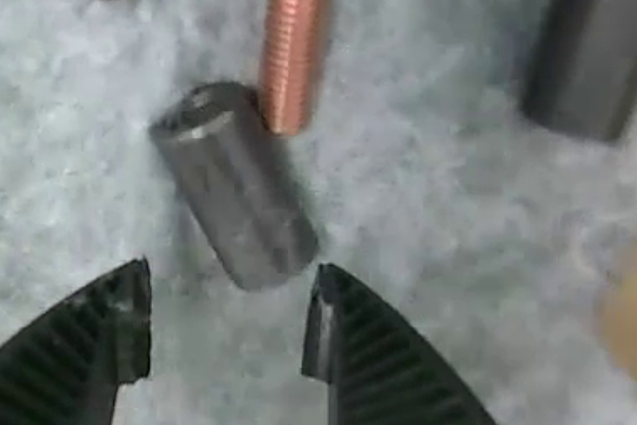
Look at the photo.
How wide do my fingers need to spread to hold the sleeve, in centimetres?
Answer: 2.0 cm.
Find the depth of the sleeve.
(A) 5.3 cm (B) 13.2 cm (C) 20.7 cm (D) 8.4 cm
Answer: (B)
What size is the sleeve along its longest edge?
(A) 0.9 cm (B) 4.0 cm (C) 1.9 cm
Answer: (B)
